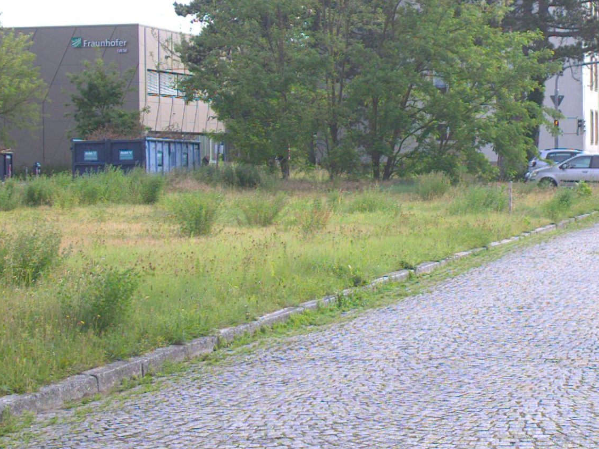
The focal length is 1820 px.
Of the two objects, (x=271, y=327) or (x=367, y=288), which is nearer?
(x=271, y=327)

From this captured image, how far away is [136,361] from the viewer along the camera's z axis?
527 inches

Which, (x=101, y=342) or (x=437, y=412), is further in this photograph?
(x=101, y=342)

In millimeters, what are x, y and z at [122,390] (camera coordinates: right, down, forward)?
(-1232, 1150, 12723)

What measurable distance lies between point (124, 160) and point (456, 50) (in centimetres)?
1160

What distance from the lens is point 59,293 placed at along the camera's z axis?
48.2 ft

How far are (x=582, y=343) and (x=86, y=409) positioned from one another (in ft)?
14.8

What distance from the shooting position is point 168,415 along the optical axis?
11009mm

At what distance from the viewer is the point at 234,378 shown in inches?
511

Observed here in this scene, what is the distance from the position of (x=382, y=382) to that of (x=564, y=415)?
2.14m

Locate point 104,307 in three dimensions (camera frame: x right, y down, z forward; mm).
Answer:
(-1520, 640, 14229)

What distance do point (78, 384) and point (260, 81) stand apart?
4994 cm

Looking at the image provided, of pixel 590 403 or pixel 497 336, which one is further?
pixel 497 336

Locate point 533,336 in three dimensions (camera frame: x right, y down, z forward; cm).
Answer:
(193, 92, 1497)

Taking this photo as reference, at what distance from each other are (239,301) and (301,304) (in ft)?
3.49

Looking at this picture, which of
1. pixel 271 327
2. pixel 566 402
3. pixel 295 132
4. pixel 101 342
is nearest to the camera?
pixel 566 402

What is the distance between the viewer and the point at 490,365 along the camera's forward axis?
1315cm

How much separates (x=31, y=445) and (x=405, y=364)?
403 centimetres

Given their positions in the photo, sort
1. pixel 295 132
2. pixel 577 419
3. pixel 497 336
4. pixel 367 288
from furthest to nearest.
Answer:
pixel 295 132 > pixel 367 288 > pixel 497 336 > pixel 577 419

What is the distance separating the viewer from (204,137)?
61.8 m

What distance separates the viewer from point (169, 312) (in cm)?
1545

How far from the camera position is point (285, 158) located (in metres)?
64.5

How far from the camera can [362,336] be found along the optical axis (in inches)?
615
